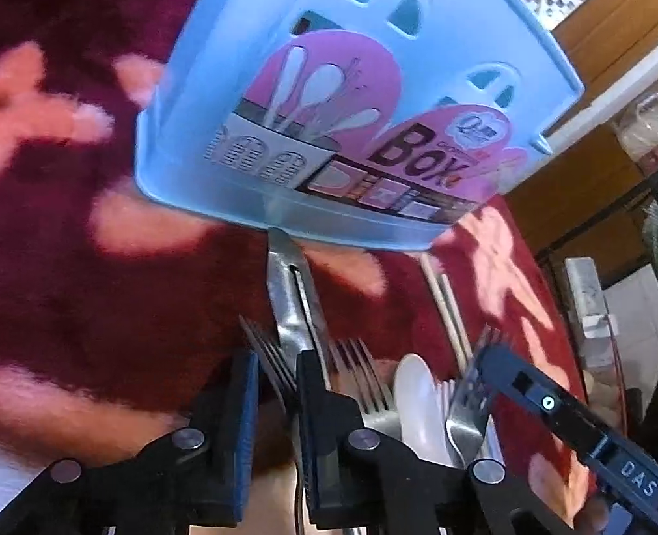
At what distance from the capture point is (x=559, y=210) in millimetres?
1187

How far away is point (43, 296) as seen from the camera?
0.096 m

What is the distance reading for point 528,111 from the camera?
0.151 meters

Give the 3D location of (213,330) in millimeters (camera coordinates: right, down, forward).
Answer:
(-38, 21, 129)

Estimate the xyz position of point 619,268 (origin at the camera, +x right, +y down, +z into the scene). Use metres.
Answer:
(0.682, 0.007, 0.757)

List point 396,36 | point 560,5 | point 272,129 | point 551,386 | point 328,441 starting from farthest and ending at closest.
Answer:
point 560,5 → point 551,386 → point 272,129 → point 396,36 → point 328,441

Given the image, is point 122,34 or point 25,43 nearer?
point 25,43

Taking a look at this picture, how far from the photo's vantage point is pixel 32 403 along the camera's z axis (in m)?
0.079

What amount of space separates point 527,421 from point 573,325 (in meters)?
0.322

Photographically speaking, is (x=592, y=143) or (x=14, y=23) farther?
(x=592, y=143)

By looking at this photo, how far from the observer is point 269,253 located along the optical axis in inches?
6.49

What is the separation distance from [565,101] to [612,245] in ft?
3.056

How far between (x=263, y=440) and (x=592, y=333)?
478mm

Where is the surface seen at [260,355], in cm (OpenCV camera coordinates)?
(-2.3, 3.0, 13.1)

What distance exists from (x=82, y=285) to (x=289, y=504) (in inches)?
3.77

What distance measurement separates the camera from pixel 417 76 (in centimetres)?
12.1

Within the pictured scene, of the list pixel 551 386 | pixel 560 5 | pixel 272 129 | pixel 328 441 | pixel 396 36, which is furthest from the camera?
pixel 560 5

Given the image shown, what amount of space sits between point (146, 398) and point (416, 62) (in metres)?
0.132

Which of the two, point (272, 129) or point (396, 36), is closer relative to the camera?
point (396, 36)

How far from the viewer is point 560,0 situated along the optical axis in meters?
1.060

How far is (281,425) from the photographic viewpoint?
0.127 meters

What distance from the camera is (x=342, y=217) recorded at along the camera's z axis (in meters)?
0.186

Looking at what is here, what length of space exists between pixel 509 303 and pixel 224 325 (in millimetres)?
241
